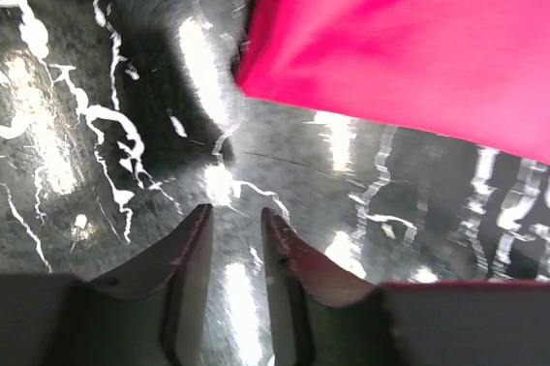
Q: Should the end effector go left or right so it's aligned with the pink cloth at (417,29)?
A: right
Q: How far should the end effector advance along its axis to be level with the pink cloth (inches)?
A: 2.1
